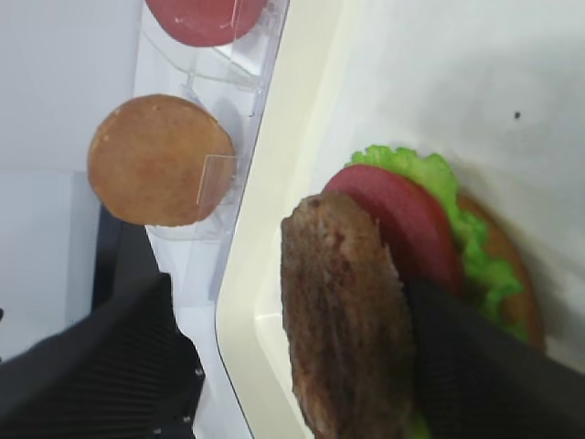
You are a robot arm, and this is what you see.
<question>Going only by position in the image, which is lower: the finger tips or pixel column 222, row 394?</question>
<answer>pixel column 222, row 394</answer>
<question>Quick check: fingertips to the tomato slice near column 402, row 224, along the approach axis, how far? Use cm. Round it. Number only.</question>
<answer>2</answer>
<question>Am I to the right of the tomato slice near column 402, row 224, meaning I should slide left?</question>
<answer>no</answer>
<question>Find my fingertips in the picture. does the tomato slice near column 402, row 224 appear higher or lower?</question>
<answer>higher</answer>
